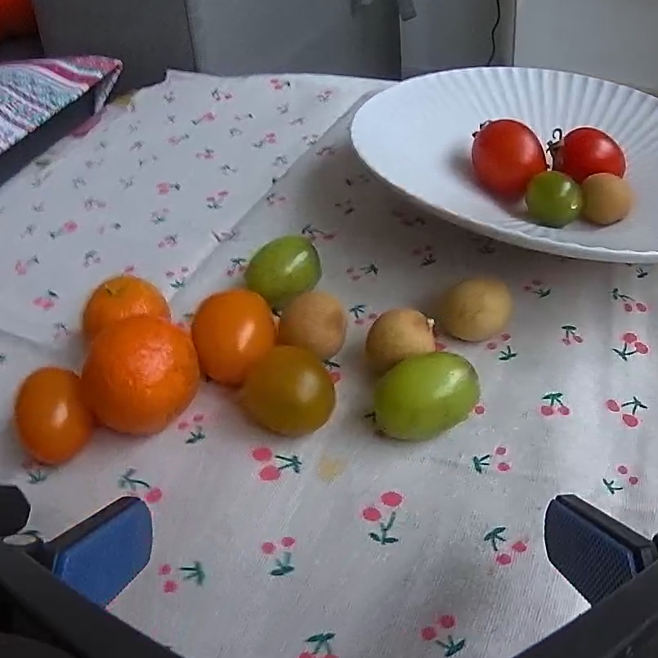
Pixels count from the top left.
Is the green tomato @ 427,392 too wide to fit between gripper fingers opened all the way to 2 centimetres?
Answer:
Yes.
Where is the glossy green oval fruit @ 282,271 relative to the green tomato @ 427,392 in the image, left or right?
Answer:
Left.
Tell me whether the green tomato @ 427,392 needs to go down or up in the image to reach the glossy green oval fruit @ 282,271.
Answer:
Up.
